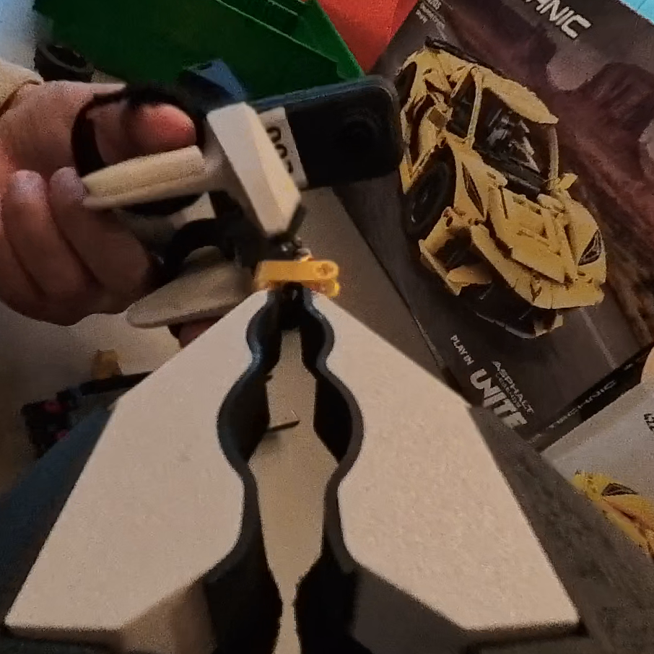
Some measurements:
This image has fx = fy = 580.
Prompt: If I'm looking through this camera, how far away is the point at (408, 162), in mm?
Response: 546mm.

Prompt: How much further from the camera does the point at (587, 290) appear to be than the point at (291, 535), in mm?
Response: 119mm.

Prompt: Where along the depth axis is the point at (468, 172), counting from the camera, in mm?
Response: 496mm.

Prompt: Give me the range from the camera to the point at (635, 341). [mm]
Response: 385mm.

